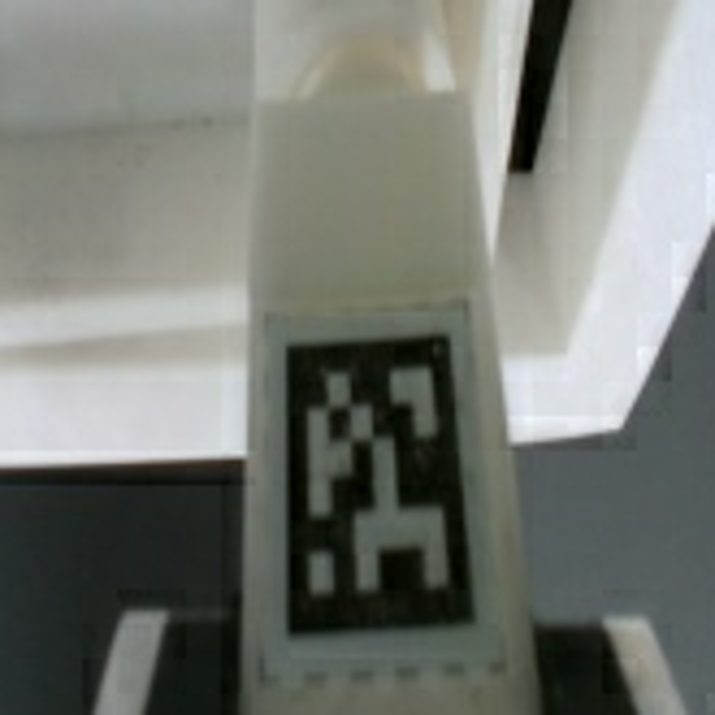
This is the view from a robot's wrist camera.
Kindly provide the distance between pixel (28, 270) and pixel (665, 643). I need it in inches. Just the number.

10.7

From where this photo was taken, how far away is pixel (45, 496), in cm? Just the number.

21.3

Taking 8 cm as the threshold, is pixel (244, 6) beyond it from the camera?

Yes.

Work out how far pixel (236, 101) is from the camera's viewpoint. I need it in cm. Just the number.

13.9

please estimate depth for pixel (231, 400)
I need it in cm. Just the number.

14.4

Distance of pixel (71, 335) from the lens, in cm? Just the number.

13.1

